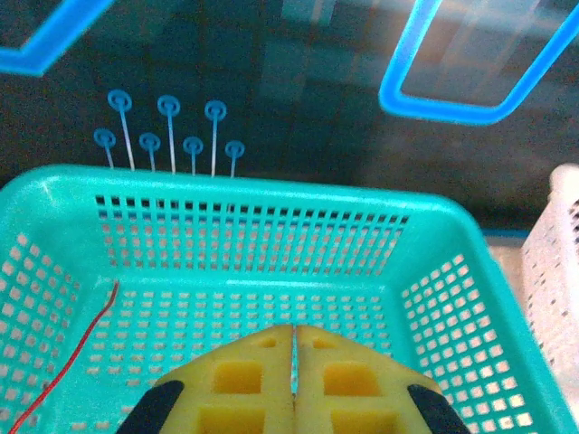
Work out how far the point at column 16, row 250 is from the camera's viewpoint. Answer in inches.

8.6

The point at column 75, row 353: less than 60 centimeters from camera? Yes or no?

yes

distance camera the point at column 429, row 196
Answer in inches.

11.7

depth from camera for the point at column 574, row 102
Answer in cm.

30.9

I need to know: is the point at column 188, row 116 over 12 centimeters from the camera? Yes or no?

yes

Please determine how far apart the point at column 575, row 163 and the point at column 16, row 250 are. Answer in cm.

51.0

